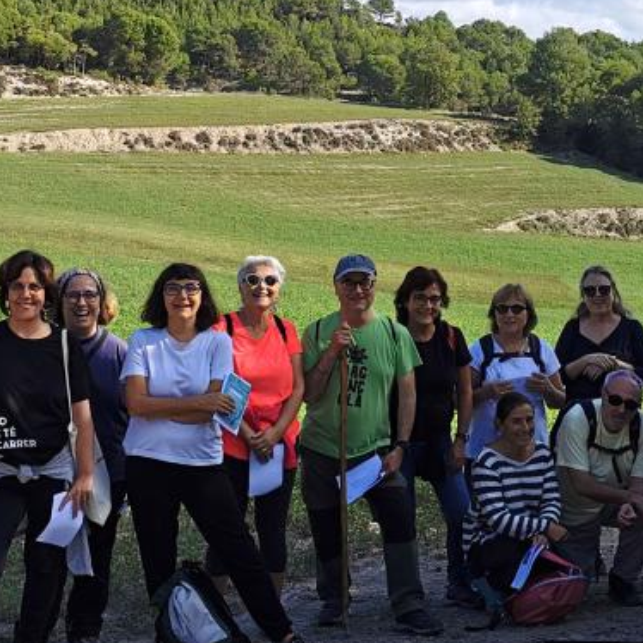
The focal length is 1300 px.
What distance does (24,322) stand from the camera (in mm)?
6169

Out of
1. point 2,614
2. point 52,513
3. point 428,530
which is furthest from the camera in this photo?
point 428,530

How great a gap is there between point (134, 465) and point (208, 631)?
877 mm

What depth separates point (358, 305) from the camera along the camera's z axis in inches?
277

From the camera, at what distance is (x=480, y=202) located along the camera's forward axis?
71350mm

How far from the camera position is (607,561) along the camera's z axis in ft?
28.7

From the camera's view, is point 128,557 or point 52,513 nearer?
point 52,513

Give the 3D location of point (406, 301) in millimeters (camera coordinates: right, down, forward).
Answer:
(504, -116, 7631)

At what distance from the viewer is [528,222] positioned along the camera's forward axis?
67908 millimetres

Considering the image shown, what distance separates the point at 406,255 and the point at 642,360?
43.9m

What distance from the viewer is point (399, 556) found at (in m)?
7.03

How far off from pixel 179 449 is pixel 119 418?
82cm

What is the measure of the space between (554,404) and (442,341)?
0.98m

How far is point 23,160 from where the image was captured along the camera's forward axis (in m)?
68.2

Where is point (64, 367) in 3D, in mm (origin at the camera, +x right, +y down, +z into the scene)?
(-1203, 214, 6175)

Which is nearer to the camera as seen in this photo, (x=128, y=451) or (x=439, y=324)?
(x=128, y=451)

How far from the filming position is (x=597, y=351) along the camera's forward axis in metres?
8.14

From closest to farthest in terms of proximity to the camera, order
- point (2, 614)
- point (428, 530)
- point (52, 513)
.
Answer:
point (52, 513) < point (2, 614) < point (428, 530)

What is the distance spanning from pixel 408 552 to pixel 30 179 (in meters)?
57.2

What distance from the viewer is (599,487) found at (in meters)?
7.26

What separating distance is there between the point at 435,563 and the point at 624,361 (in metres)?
1.98

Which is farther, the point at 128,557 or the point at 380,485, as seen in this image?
the point at 128,557

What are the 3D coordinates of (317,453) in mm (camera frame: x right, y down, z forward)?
(-21, 731, 7217)
